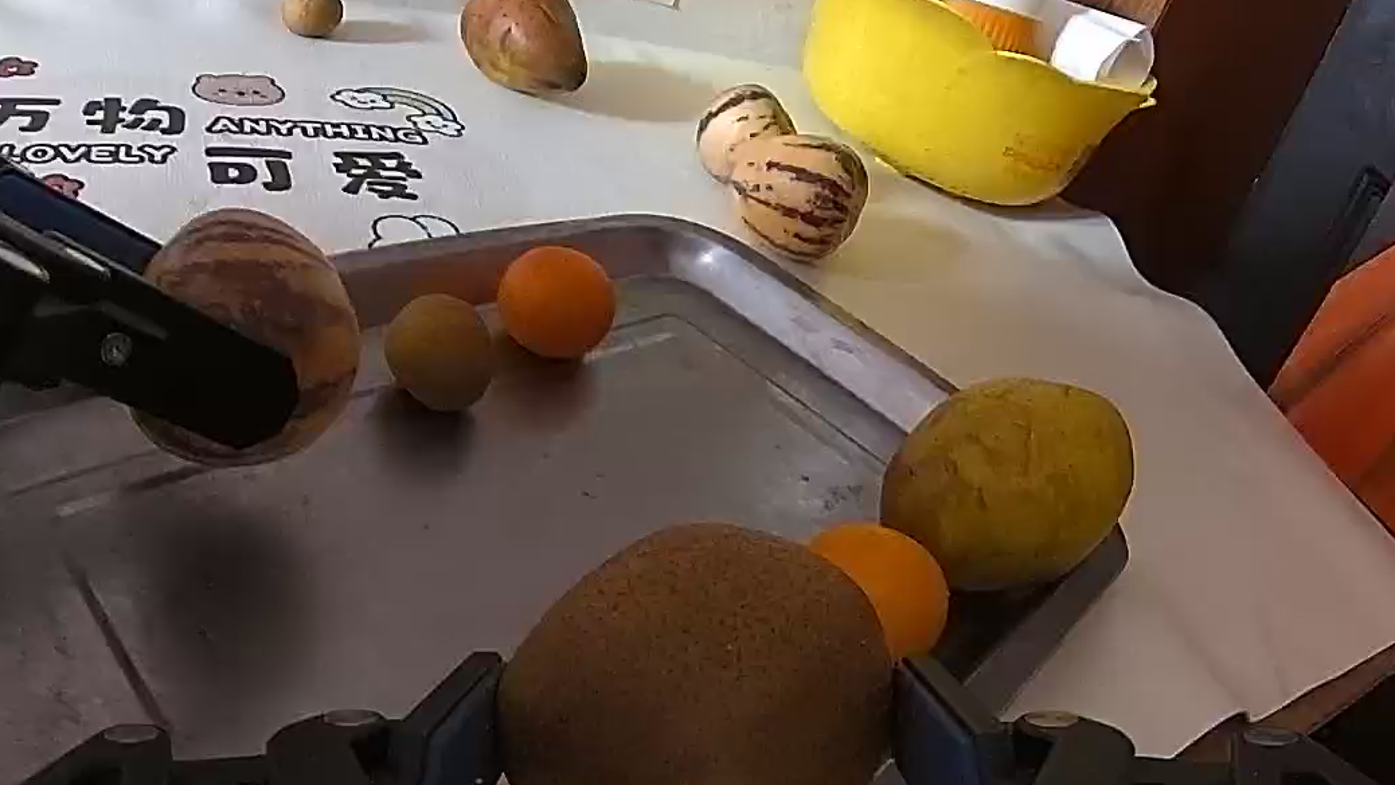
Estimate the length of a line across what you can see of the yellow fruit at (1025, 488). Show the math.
Real span ≈ 5.3 cm
Edge pixels: (937, 407), (1092, 549)
Span in the image = √((1092 − 937)² + (549 − 407)²) = 210 px
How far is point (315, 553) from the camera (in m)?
0.20
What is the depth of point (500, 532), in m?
0.22
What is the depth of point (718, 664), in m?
0.12
